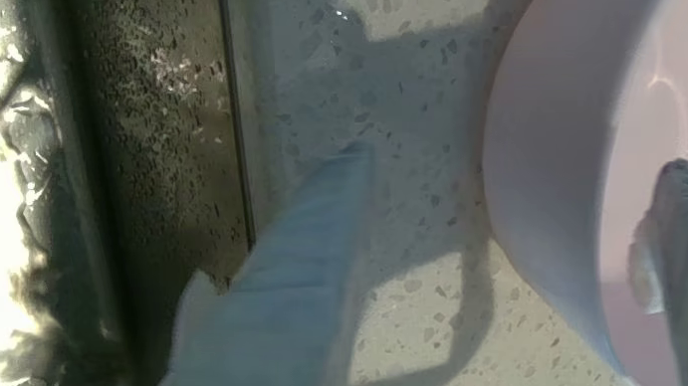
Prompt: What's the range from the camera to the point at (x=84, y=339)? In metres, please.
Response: Approx. 0.341 metres.

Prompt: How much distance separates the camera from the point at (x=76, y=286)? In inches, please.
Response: Approx. 13.1 inches.

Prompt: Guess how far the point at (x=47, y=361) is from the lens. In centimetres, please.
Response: Approx. 33.9 centimetres.

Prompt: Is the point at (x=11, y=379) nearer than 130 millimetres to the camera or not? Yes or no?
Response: No.

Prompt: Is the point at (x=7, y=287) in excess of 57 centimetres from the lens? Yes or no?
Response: No.

